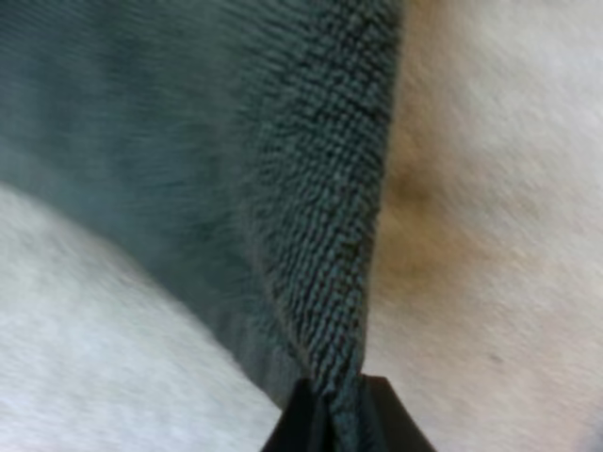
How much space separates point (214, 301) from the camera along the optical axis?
180 millimetres

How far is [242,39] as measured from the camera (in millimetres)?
150

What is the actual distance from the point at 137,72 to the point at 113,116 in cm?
1.4

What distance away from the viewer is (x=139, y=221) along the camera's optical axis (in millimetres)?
175

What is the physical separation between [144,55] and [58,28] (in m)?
0.02

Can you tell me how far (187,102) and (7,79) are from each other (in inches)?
2.00

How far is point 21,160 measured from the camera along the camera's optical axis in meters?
0.17

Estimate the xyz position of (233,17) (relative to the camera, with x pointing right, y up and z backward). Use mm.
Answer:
(-20, 57, -150)

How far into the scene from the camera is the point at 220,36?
0.15 meters

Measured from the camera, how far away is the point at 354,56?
0.462 feet

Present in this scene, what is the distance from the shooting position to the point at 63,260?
0.719 ft

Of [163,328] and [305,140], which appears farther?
[163,328]

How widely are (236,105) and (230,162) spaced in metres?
0.02

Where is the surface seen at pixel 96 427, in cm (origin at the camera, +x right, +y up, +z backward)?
(-9.3, -8.5, -25.5)

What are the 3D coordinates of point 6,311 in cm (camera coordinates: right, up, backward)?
(-12.1, -3.1, -23.1)

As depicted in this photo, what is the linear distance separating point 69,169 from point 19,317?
0.311 feet

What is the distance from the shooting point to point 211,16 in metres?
0.15

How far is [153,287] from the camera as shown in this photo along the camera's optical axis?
7.27 inches

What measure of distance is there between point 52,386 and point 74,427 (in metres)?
0.02

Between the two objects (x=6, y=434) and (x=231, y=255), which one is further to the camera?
(x=6, y=434)
